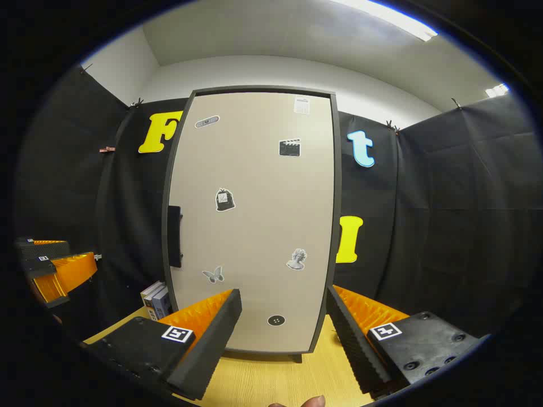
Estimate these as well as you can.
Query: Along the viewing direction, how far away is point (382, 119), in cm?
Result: 134.5 centimeters.
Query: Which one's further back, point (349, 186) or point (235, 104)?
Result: Point (349, 186).
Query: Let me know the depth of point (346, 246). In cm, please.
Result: 103.4 centimeters.
